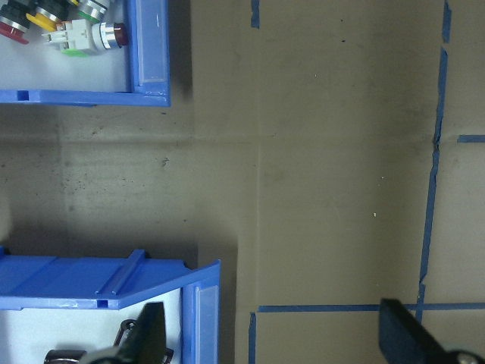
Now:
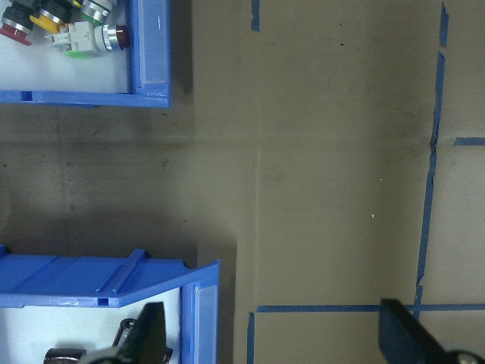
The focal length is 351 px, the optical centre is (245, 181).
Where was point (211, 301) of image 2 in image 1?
[212, 302]
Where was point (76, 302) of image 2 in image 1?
[76, 304]
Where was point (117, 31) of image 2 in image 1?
[114, 29]
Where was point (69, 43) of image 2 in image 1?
[66, 41]
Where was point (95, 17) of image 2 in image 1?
[93, 15]
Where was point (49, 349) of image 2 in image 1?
[49, 351]
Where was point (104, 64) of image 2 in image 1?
[102, 62]
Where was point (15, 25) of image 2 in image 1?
[12, 23]
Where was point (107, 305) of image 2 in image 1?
[106, 306]
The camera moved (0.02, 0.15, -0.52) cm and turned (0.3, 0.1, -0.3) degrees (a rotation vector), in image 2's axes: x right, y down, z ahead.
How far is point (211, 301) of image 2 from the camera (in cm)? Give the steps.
Same point in image 1: (212, 302)
Lens distortion: small
Corrected for the turn = (212, 302) rotated by (-0.3, -0.1, 0.3) degrees = (211, 304)
Shift in y = 304 - 301 = 3 px, too small to triangulate
Depth: about 43.6 cm
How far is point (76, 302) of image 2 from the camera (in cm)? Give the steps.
Same point in image 1: (76, 304)
Lens distortion: small
Corrected for the turn = (76, 304) rotated by (-0.3, -0.1, 0.3) degrees = (74, 305)
Shift in y = 305 - 302 = 3 px, too small to triangulate
Depth: about 34.8 cm
